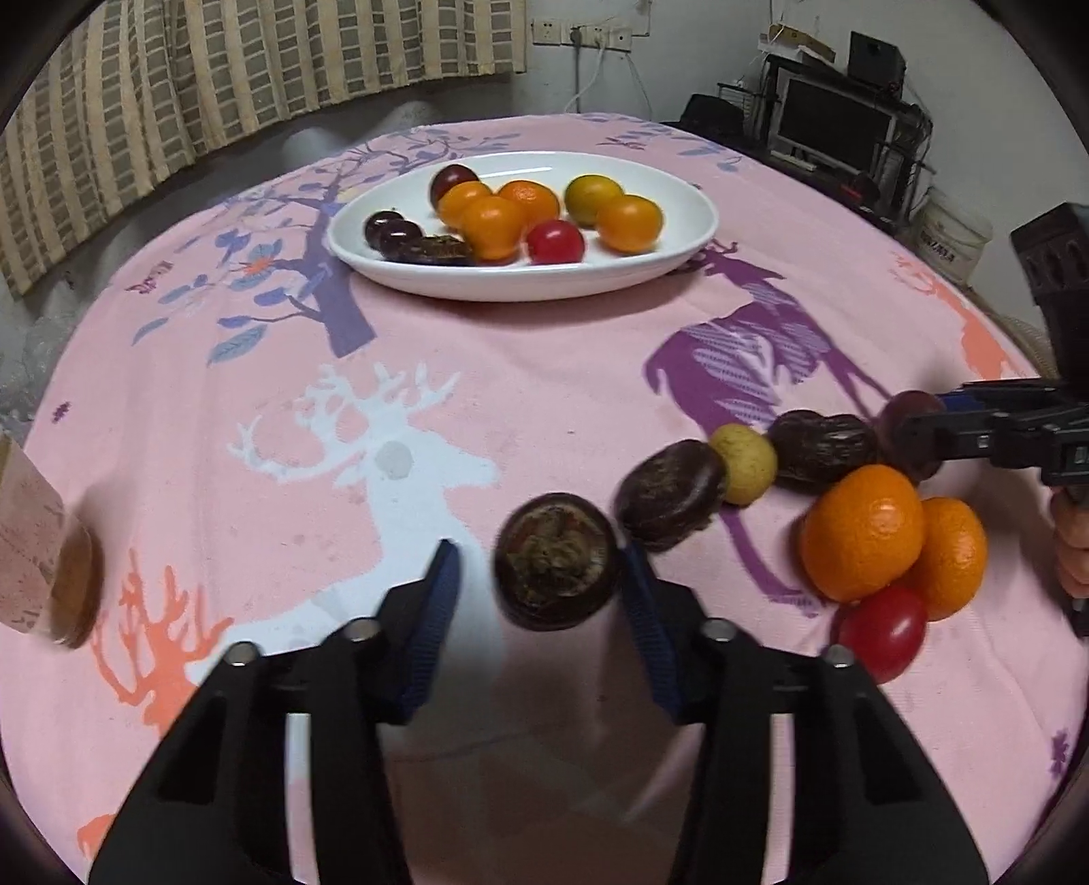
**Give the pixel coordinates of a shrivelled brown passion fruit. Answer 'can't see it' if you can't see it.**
(557, 560)

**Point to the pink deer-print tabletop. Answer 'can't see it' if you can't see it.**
(545, 409)

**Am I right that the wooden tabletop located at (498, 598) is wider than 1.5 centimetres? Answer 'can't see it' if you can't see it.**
can't see it

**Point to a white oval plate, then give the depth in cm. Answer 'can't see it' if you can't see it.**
(640, 273), 17.9 centimetres

